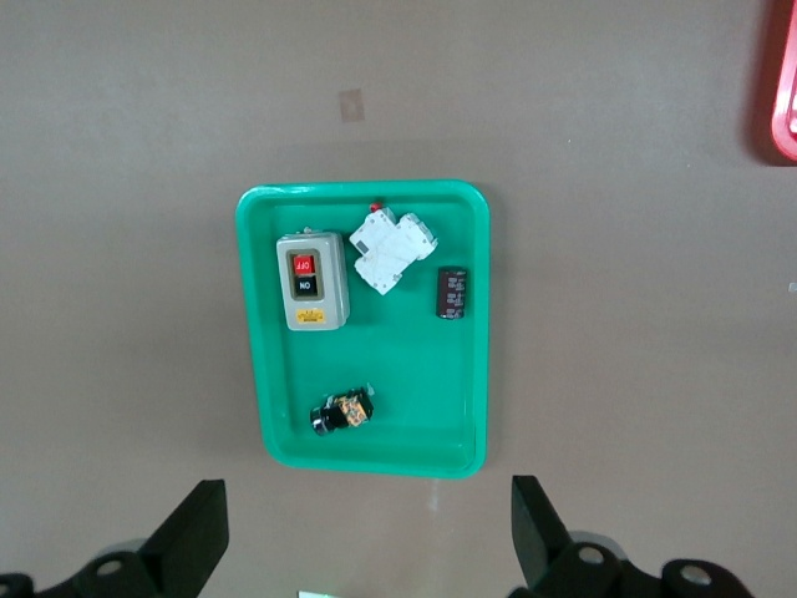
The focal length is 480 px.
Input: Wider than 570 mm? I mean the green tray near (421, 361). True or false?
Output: False.
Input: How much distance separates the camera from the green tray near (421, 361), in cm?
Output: 54.6
